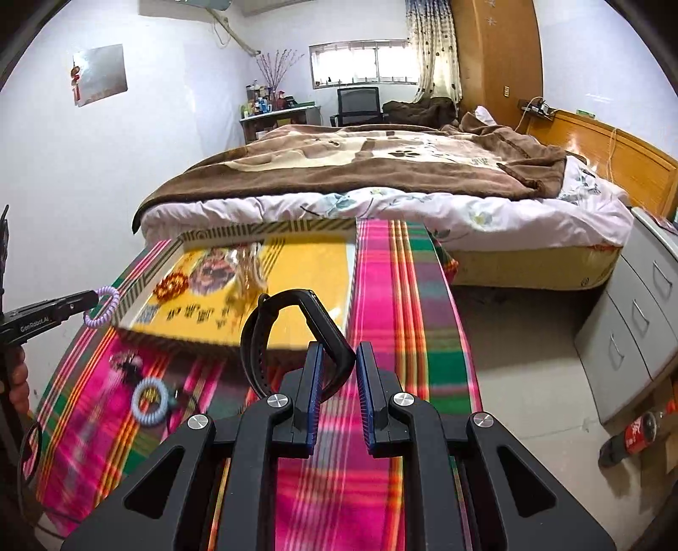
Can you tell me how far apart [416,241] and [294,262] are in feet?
0.597

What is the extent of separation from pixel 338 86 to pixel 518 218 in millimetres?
2585

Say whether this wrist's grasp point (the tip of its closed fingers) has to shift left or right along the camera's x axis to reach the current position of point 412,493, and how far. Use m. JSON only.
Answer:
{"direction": "right", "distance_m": 0.016}

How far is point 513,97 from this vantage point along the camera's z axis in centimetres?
125.1

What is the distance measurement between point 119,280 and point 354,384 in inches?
19.54

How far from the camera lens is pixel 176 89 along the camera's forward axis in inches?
50.19

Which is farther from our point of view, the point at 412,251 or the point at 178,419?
the point at 412,251

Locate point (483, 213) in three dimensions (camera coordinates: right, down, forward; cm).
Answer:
(38.1, -18.5, 58.6)

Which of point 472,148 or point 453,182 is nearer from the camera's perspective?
point 453,182

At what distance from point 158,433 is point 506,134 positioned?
1831mm

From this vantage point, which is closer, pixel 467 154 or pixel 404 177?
pixel 404 177

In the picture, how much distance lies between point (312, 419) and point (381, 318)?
8.15 inches

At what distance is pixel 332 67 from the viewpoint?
2.095 metres

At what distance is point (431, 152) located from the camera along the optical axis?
1034 mm

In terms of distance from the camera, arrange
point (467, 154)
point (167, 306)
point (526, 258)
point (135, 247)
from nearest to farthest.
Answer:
point (167, 306) < point (526, 258) < point (467, 154) < point (135, 247)

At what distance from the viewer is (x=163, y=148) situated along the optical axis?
135.3cm

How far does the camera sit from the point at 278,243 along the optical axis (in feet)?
1.324

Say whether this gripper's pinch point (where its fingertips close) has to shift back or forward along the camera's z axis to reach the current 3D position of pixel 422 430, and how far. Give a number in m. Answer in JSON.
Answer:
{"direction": "back", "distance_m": 0.067}

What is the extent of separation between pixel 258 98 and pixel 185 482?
307.6 cm

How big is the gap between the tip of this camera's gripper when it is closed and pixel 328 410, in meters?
0.098

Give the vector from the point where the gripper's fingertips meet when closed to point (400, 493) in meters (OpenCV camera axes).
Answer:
(0.044, 0.113, 0.009)

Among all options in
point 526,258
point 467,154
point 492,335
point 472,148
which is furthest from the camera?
point 472,148

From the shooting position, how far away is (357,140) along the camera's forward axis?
1179mm

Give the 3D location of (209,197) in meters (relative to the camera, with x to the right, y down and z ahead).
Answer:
(-0.424, -0.288, 0.760)

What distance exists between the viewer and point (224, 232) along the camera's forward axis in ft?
1.361

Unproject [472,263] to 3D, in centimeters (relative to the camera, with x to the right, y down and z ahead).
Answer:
(36.5, -5.6, 63.7)

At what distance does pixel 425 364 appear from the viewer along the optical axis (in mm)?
222
